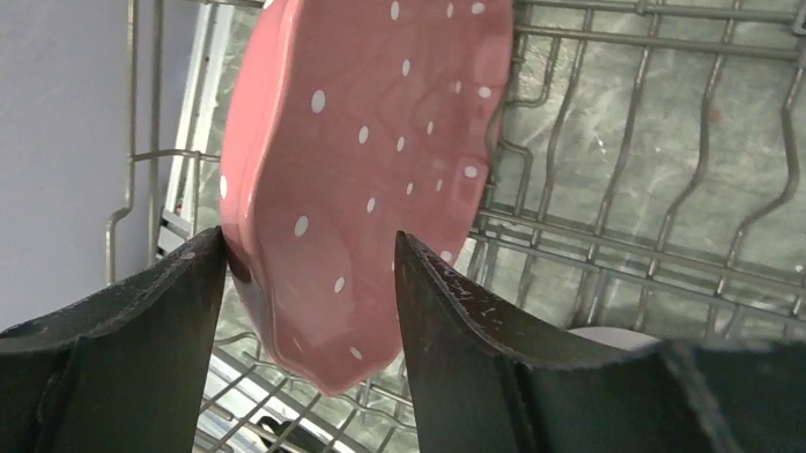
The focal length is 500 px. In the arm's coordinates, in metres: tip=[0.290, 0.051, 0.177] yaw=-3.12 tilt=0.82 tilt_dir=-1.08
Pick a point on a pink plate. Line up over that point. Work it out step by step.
Pink plate: pixel (367, 133)
Where the gripper would land: (372, 207)
Offset right in the image ≈ 0.001 m
Offset up in the image ≈ 0.029 m
Image right, in the arm's axes = (cos(yaw), sin(yaw)) = (cos(-3.12), sin(-3.12)) = (-1.000, -0.022)
Image up, in the arm's axes = (-sin(yaw), cos(yaw)) = (0.022, -1.000)
Move = offset right × image right + offset up × image up = 0.001 × (-1.000, -0.022) + 0.029 × (0.022, -1.000) = (0.000, -0.029) m
New position = tip + move = (0.290, 0.051) + (0.000, -0.029) = (0.290, 0.022) m
Length of the move = √(0.000² + (-0.029)²) = 0.029 m
Lined up before moving (within 0.02 m)? 0.029 ≥ 0.02, so no
